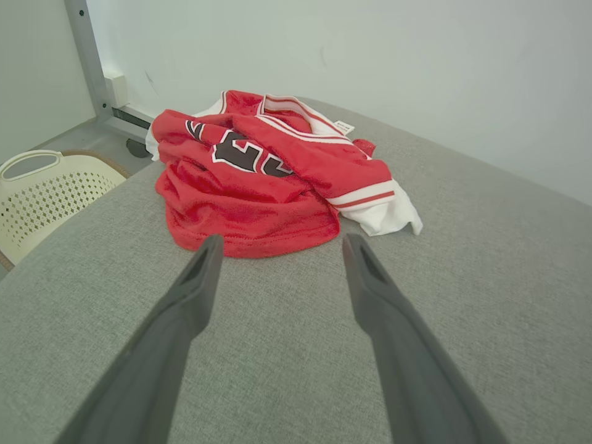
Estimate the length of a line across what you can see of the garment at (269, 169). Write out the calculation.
Actual size ≈ 19.0 cm
Endpoints: (156, 188), (370, 154)
Size in pixels = √((370 − 156)² + (188 − 154)²) = 217 px
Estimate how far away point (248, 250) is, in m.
0.223
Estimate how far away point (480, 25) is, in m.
0.432
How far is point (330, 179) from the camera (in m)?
0.243
